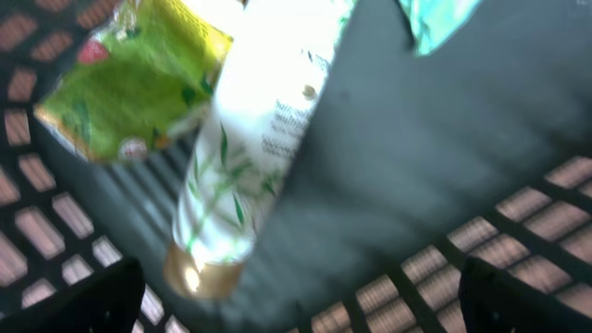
depth of the white Pantene tube @ [287, 38]
I'd say 0.145 meters.
Seen from my wrist camera, is the white Pantene tube @ [287, 38] above or below my line, and how far?
Should be 0.064 meters up.
From the jaws, how far left or right is the white Pantene tube @ [287, 38]?
0.004 meters to the left or so.
